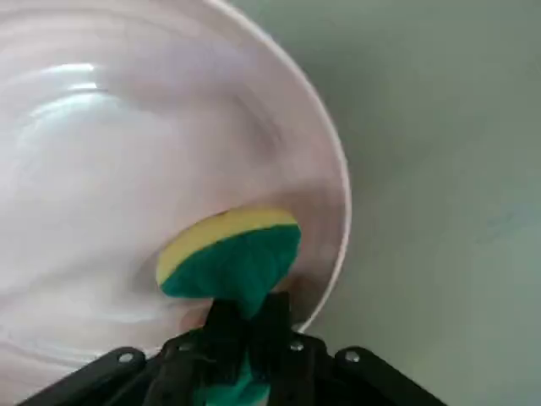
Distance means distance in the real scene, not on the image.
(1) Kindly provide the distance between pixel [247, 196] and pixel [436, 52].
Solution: approximately 10.9 centimetres
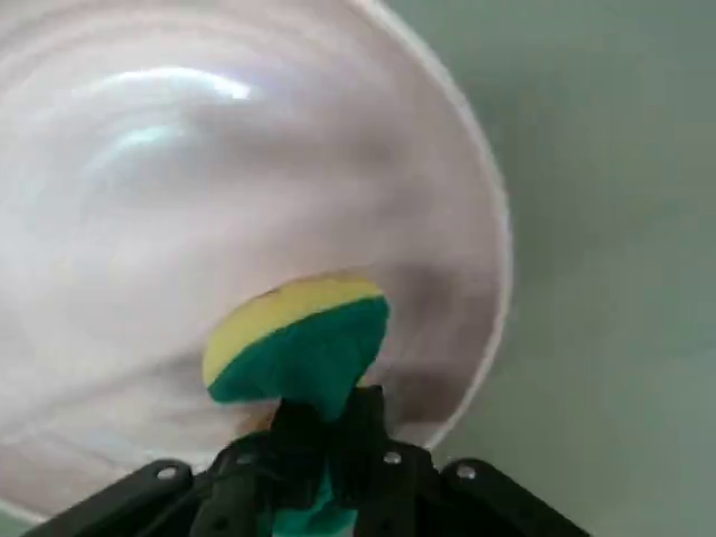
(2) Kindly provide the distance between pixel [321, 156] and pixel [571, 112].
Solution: approximately 8.6 centimetres
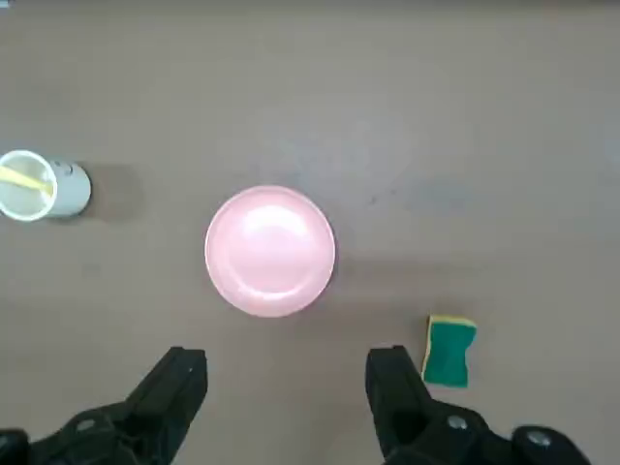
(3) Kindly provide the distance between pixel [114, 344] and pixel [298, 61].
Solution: approximately 54.6 centimetres
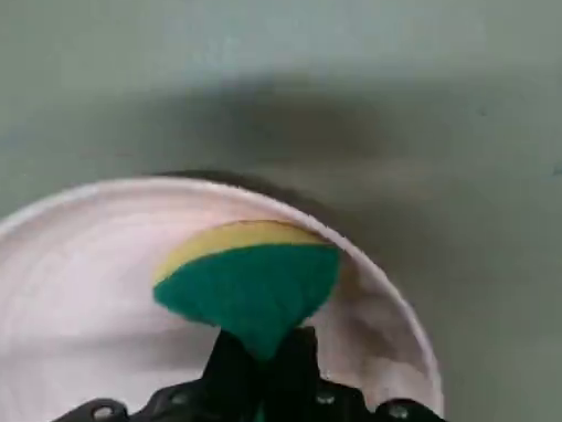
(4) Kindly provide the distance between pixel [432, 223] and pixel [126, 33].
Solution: approximately 13.2 centimetres
